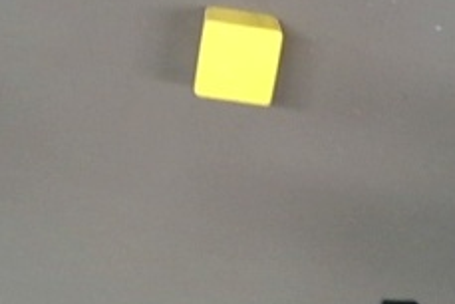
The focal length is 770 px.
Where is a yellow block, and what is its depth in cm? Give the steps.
Position in the image: (239, 54)
Edge pixels: (233, 99), (245, 13)
Size in the image = √((245 - 233)² + (99 - 13)²) = 87 px
True size ≈ 5.6 cm
Depth = focal length · true size / size in the image = 770 · 5.6 / 87 = 49.6 cm
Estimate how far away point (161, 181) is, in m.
0.557
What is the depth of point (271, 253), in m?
0.566
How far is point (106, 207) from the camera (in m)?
0.565
